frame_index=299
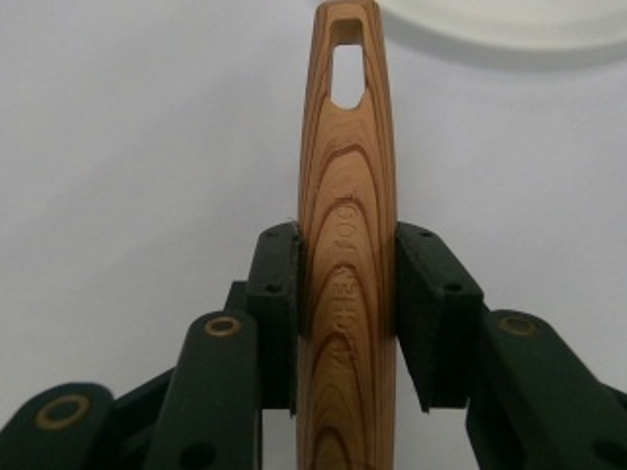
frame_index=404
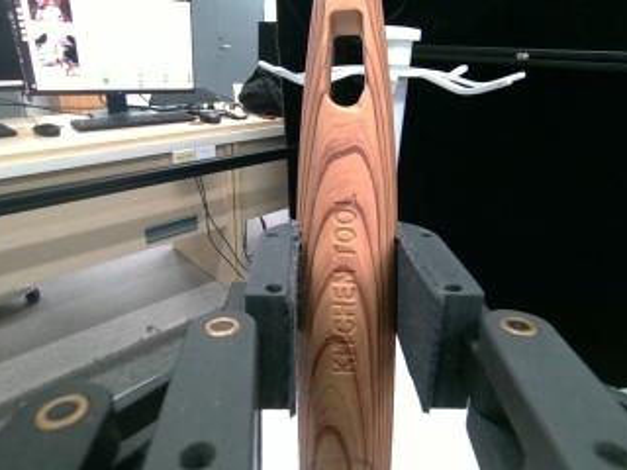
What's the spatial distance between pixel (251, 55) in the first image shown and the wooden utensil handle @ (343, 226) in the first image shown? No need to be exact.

96 mm

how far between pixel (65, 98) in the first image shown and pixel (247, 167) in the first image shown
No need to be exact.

73 mm

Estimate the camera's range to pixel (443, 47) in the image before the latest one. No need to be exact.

157 mm

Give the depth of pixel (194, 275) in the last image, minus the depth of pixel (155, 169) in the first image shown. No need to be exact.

1882 mm

